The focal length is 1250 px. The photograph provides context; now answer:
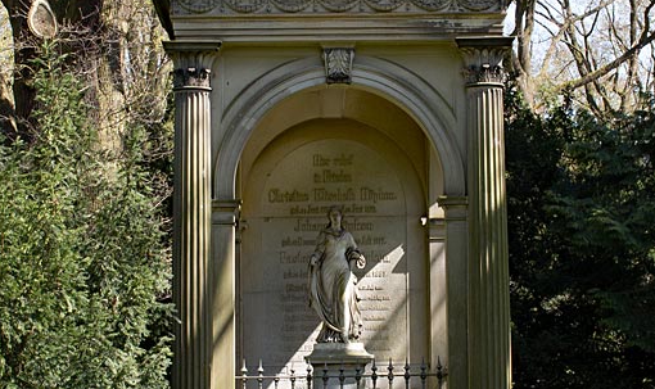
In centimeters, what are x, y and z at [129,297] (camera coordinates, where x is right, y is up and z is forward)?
(-121, -63, 765)

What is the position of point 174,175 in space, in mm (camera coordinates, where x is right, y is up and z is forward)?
(-1495, 188, 12221)

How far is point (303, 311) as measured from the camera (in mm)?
13708

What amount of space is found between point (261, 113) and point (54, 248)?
18.5ft

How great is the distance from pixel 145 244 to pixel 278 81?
16.3 feet

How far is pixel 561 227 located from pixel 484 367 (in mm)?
4947

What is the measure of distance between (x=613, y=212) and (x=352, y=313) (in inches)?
172

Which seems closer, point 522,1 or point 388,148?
point 388,148

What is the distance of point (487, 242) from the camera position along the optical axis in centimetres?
1199

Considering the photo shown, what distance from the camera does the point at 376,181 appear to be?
14144mm

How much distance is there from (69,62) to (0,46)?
11.0 ft

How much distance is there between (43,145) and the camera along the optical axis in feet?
25.0

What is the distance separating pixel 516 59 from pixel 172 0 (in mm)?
11226

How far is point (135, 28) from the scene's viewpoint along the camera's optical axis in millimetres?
19221

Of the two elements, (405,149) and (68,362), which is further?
(405,149)

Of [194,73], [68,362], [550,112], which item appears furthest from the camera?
[550,112]

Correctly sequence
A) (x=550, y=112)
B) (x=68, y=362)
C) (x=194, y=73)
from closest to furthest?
1. (x=68, y=362)
2. (x=194, y=73)
3. (x=550, y=112)

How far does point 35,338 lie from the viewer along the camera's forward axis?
6.72 metres

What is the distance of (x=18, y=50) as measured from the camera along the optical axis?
42.3 ft

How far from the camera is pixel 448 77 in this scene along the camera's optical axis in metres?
12.5

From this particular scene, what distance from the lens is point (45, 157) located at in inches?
300

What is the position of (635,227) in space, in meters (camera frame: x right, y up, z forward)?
(3.84, -0.42, 15.61)
